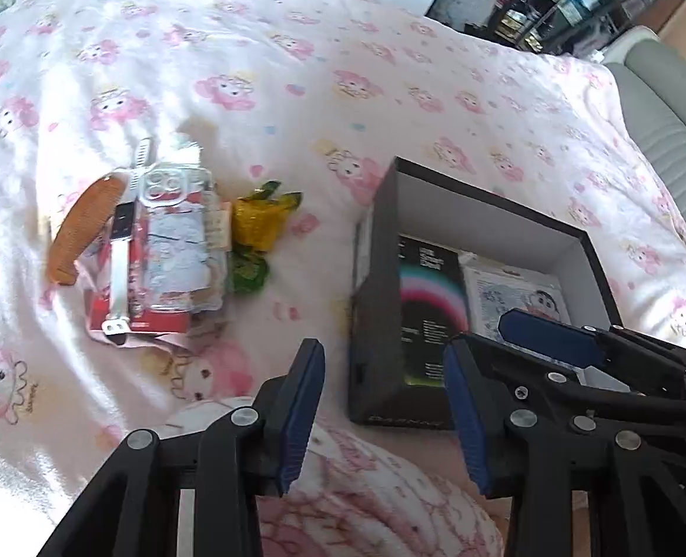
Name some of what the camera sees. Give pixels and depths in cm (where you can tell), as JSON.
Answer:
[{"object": "white watch", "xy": [120, 251], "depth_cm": 27.5}, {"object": "clear phone case", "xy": [170, 227]}, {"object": "comb", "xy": [79, 227], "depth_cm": 28.7}]

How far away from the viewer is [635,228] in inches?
23.54

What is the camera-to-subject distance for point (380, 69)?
2.095 ft

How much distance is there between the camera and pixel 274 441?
0.077m

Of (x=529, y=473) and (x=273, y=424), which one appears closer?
(x=529, y=473)

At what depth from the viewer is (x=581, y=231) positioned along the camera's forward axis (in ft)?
1.378

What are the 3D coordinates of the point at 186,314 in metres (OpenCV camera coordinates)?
(-0.125, 0.030, 0.270)

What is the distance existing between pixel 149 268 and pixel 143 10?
61.6 centimetres

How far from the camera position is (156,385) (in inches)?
10.19

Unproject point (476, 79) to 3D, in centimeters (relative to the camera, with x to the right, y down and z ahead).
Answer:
(36.0, -55.1, 84.6)

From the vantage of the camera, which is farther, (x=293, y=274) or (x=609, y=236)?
(x=609, y=236)

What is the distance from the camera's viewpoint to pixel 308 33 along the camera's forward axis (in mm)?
620

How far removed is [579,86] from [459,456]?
1.330m

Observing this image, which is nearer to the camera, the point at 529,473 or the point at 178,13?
the point at 529,473

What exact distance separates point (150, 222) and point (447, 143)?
0.501m

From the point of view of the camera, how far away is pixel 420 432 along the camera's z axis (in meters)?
0.313

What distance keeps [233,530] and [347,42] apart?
2.645ft

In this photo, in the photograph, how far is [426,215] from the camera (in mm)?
409
